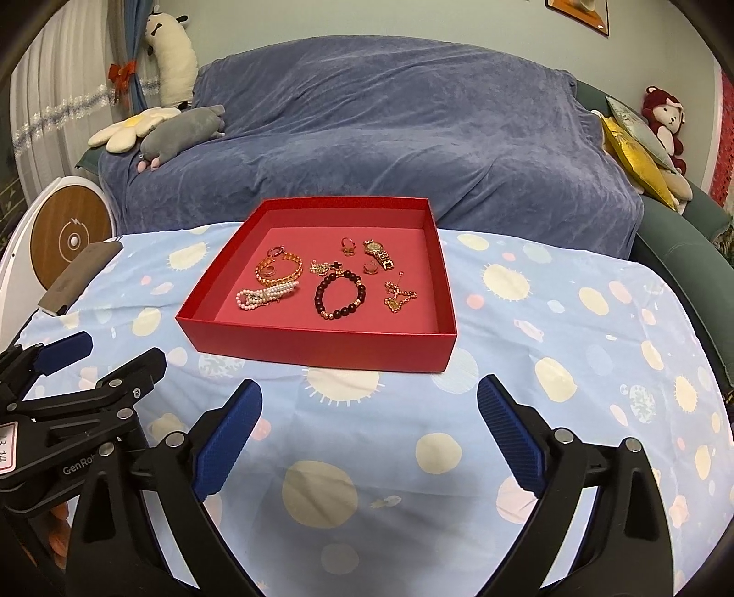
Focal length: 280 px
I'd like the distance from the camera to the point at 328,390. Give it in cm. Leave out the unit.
21.7
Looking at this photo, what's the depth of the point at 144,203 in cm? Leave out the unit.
81.3
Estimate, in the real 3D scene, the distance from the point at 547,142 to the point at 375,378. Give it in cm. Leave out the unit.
117.0
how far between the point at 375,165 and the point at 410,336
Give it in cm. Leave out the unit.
66.9
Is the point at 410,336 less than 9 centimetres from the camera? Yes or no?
no
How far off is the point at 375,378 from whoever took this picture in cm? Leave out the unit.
22.7
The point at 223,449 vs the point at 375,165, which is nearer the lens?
point at 223,449
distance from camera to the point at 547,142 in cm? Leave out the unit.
83.7
